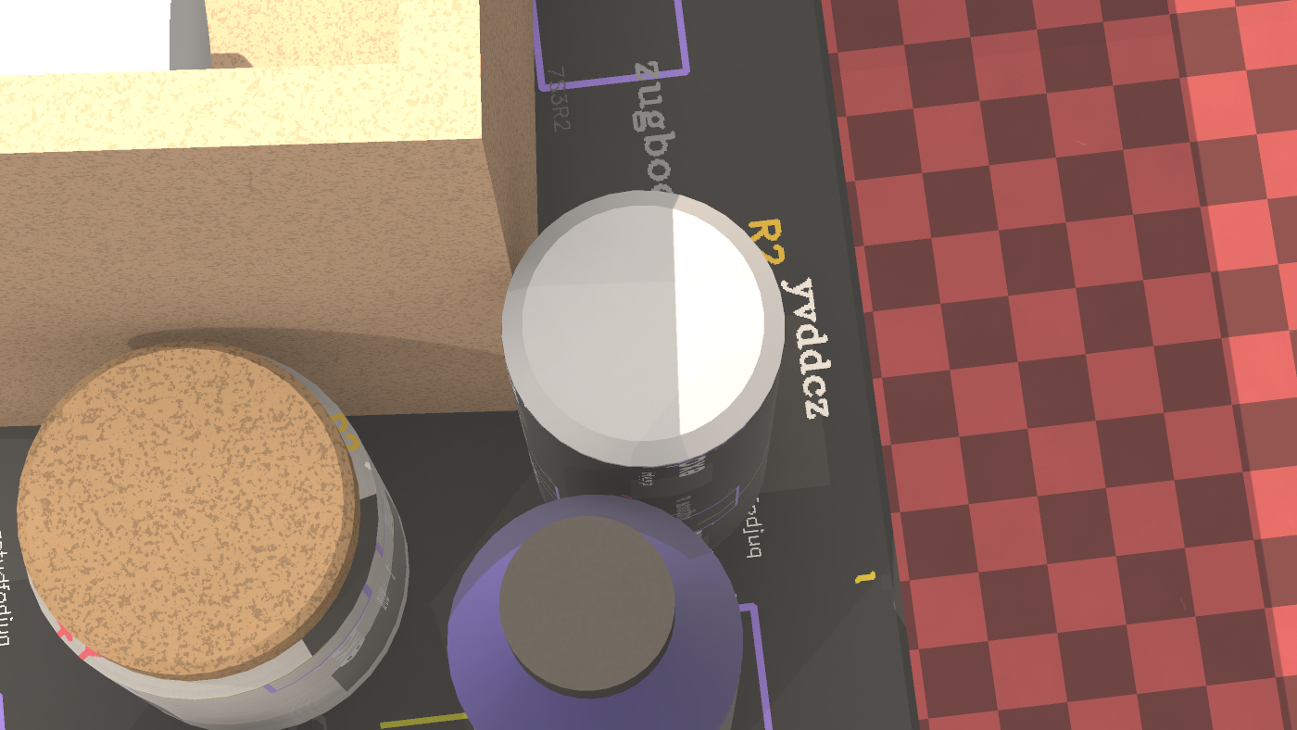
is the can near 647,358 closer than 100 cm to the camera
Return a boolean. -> True
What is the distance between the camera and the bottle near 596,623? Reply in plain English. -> 52.7 cm, roughly.
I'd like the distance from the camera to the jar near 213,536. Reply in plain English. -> Roughly 60.3 cm.
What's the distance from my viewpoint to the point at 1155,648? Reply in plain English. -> 153.5 cm from the camera.
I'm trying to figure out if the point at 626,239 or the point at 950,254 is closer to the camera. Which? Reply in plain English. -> The point at 626,239 is in front.
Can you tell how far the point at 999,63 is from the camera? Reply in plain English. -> The camera is 159.9 cm from the point at 999,63.
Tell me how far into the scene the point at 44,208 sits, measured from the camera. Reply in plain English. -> Roughly 52.7 cm.
